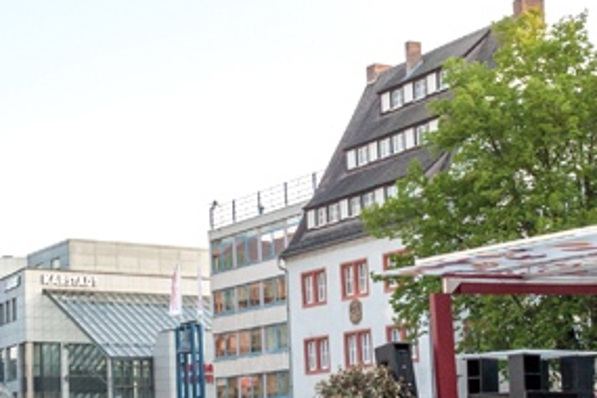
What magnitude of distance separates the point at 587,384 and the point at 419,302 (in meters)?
7.53

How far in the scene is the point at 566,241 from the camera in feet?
47.5

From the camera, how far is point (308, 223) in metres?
59.6

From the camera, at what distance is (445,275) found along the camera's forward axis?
683 inches

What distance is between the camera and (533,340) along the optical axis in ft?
103

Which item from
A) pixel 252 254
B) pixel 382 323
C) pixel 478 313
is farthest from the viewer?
pixel 252 254

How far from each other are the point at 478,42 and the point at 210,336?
28483 millimetres

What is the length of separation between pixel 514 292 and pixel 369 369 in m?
10.7

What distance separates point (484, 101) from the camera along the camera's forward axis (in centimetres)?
3308

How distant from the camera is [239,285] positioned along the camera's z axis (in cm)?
6867

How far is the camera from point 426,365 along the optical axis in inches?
1981

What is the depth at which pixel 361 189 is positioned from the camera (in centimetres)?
5542

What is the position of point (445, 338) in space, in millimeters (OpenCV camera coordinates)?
(1737, 1655, 17473)

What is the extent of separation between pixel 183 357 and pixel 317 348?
11771 mm

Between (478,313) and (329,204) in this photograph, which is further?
(329,204)

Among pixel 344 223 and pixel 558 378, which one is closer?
pixel 558 378

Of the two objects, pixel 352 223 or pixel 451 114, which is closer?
pixel 451 114

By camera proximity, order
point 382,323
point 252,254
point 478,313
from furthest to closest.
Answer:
point 252,254 → point 382,323 → point 478,313

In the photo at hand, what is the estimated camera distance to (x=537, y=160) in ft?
108

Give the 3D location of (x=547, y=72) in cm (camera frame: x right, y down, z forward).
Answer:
(568, -288, 3405)

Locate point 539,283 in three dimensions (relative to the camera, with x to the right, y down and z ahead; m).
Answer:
(3.01, 1.07, 18.52)

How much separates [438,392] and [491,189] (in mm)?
15586

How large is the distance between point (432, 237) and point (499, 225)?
167cm
